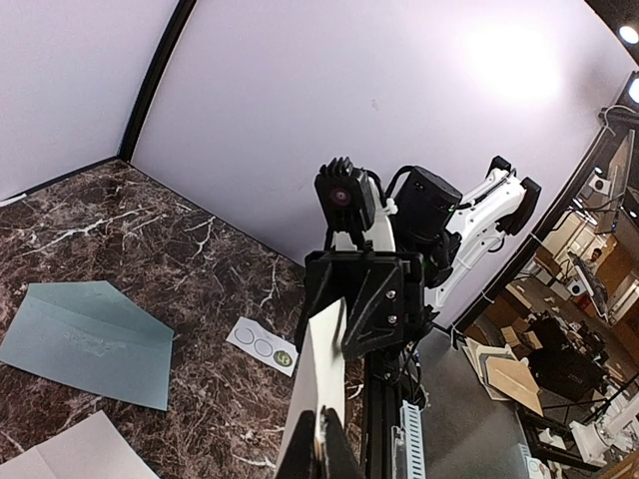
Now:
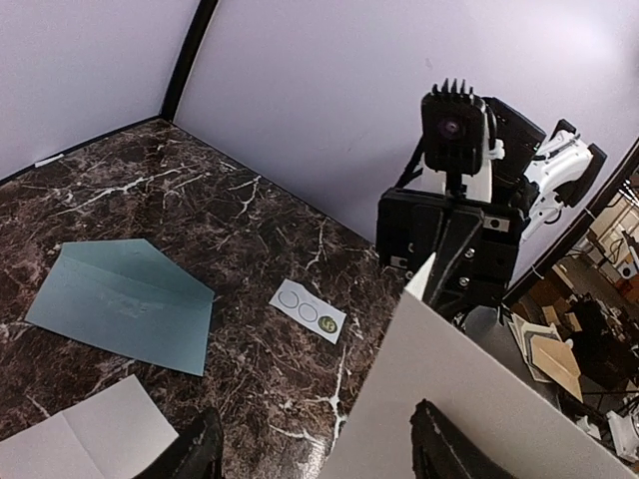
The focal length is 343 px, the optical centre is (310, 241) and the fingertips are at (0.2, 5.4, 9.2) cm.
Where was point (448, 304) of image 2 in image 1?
[377, 339]
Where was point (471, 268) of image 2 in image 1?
[395, 307]
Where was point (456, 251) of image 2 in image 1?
[373, 294]
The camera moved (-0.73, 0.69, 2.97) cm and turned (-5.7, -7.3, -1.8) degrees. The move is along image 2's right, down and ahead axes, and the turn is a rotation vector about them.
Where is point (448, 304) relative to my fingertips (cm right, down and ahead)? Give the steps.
Match in image 1: (377, 339)
Lens distortion: too large to triangulate
Depth ≈ 19.3 cm
Right of the camera ≈ 8.3 cm
Down from the camera ≈ 3.8 cm
From the fingertips = (right, down, depth) − fingertips = (8.3, 3.8, 19.3) − (0.2, 5.4, 9.2) = (8.1, -1.6, 10.1) cm
Between the fingers? no
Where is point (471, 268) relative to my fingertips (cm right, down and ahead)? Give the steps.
Match in image 1: (395, 307)
Lens distortion: too large to triangulate
Depth ≈ 20.0 cm
Right of the camera ≈ 10.1 cm
Down from the camera ≈ 1.8 cm
From the fingertips = (right, down, depth) − fingertips = (10.1, 1.8, 20.0) − (0.2, 5.4, 9.2) = (9.9, -3.6, 10.8) cm
Between the fingers? no
